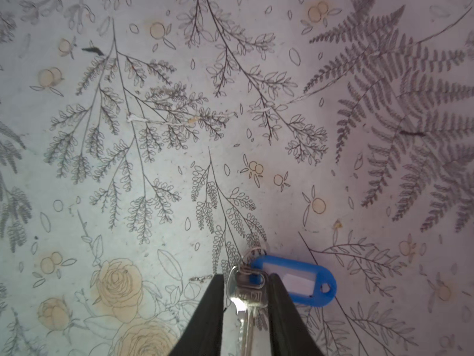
the blue tag at (297, 282) left-right relation to gripper = right
approach-axis distance from fingertips to the blue tag at (297, 282) (cm) = 1.2
